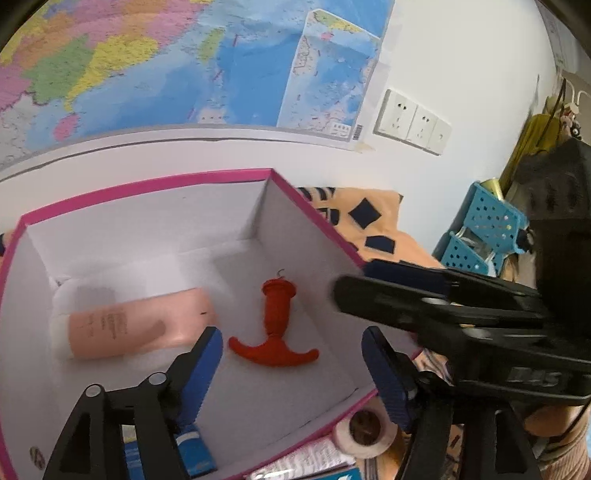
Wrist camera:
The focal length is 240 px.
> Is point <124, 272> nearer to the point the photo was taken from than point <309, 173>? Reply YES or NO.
YES
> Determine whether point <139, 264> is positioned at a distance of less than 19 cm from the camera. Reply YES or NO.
NO
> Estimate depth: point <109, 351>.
about 14.5 cm
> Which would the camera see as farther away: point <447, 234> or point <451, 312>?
point <447, 234>
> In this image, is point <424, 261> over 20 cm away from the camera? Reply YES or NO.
YES
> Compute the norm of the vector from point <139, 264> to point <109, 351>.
about 12.2 cm
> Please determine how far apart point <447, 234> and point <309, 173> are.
about 70.7 cm
